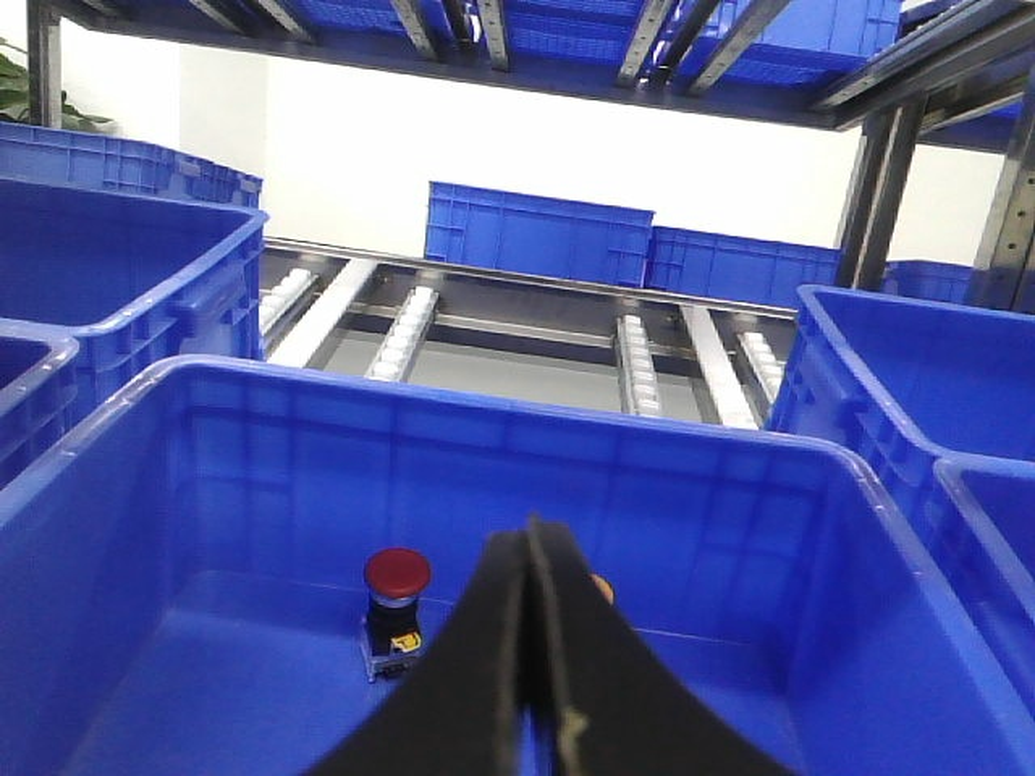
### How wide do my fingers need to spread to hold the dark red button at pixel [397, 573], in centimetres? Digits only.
3.7

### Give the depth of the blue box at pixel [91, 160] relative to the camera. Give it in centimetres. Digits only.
148.7

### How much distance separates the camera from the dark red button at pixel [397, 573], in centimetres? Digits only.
46.5

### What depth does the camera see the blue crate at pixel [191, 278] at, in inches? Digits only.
24.2

